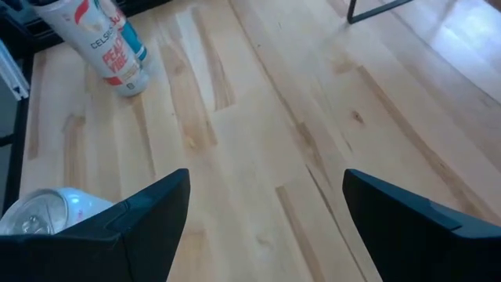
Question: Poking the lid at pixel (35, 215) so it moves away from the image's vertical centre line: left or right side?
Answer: right

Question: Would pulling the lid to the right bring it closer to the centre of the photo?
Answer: yes

